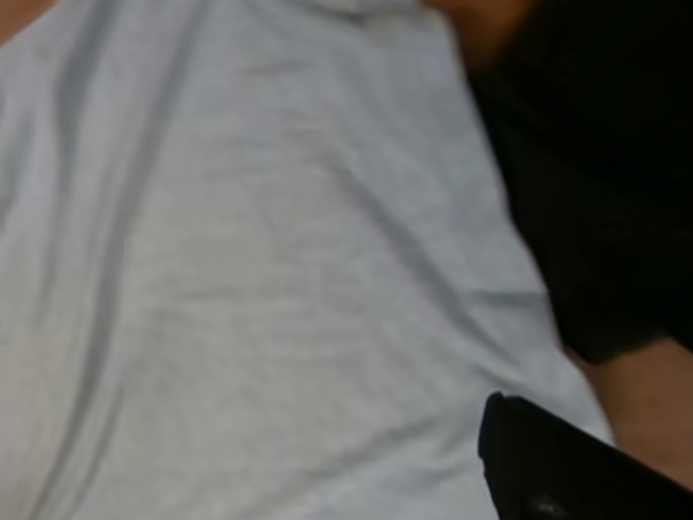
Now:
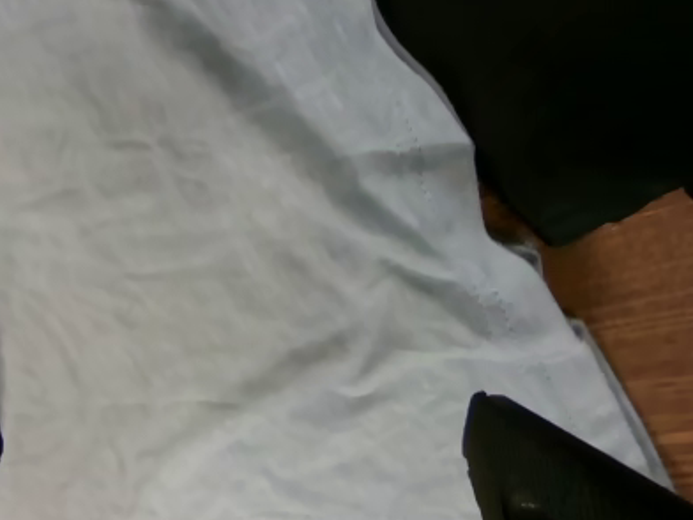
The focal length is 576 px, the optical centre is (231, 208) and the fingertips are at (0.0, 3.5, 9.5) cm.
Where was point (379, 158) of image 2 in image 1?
[482, 295]
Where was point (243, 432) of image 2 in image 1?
[333, 497]
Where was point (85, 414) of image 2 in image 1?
[188, 478]
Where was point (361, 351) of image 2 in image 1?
[446, 432]
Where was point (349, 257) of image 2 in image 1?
[448, 360]
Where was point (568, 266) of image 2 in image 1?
[604, 379]
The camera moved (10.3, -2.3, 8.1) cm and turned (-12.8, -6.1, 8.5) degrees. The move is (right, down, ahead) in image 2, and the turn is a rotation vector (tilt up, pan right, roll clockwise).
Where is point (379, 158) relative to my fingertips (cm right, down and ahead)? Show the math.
Same point in image 1: (482, 295)
Lens distortion: small
Without the rotation = (482, 295) rotated by (12.8, 6.1, -8.5) degrees = (559, 122)
Disparity in x = 559 - 379 = 180 px
Pixels from centre = 559 - 231 = 328 px
Depth = (focal length × move right - pixels from centre × move ahead) / disparity = (576 × 10.3 - 328 × 8.1) / 180 = (5932.8 - 2656.8) / 180 = 3276 / 180 = 18.2 cm
Right of the camera = (x - centre x) × depth / focal length = (379 - 231) × 18.2 / 576 = 4.7 cm
Down from the camera = (y - centre y) × depth / focal length = (158 - 208) × 18.2 / 576 = -1.6 cm
From the fingertips = (right, down, depth) - fingertips = (4.7, -1.6, 18.2) - (0.0, 3.5, 9.5) = (4.7, -5.1, 8.7) cm
Is that point where the fingertips would close? no
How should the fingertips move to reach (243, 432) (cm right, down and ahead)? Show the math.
Same point in image 1: (333, 497)
Lens distortion: small
Without the rotation = (333, 497) rotated by (12.8, 6.1, -8.5) degrees = (418, 335)
Disparity in x = 418 - 243 = 175 px
Pixels from centre = 418 - 231 = 187 px
Depth = (focal length × move right - pixels from centre × move ahead) / disparity = (576 × 10.3 - 187 × 8.1) / 175 = (5932.8 - 1514.7) / 175 = 4418.1 / 175 = 25.2 cm
Right of the camera = (x - centre x) × depth / focal length = (243 - 231) × 25.2 / 576 = 0.5 cm
Down from the camera = (y - centre y) × depth / focal length = (432 - 208) × 25.2 / 576 = 9.8 cm
From the fingertips = (right, down, depth) - fingertips = (0.5, 9.8, 25.2) - (0.0, 3.5, 9.5) = (0.5, 6.3, 15.7) cm
Is that point where the fingertips would close? no
